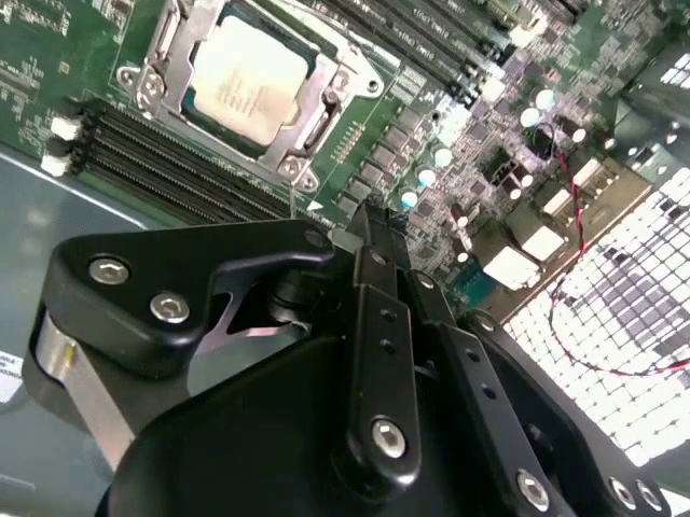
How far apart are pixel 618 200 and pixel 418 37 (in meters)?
0.113

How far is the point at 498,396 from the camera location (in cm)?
8.3

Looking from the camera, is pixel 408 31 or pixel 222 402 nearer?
pixel 222 402

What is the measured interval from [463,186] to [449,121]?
3.5cm

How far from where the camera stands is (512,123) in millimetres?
198

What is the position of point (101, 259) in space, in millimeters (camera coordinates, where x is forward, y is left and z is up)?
(73, 41, 0)

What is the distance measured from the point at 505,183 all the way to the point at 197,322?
0.179 metres

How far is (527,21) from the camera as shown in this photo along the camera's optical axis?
0.571 ft

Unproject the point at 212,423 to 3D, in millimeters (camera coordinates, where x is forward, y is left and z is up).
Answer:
(59, 18, -23)

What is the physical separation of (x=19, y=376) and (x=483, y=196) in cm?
20.7

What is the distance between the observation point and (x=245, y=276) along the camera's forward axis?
93mm

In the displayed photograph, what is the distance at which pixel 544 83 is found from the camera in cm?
18.7

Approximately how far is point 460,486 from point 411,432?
0.014m

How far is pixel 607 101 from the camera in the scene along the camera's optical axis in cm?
19.2

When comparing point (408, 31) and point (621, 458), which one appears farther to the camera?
point (408, 31)

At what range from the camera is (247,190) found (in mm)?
216

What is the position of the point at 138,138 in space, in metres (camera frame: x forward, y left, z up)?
(0.202, 0.097, 0.056)

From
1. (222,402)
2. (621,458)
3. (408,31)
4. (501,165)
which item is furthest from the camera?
(501,165)

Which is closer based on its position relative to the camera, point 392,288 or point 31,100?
point 392,288

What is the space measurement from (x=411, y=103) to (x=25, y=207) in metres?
0.180

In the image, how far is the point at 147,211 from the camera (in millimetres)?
224

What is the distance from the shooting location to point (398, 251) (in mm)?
134

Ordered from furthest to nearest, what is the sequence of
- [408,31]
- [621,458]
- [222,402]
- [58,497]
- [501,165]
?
[501,165] → [408,31] → [58,497] → [621,458] → [222,402]
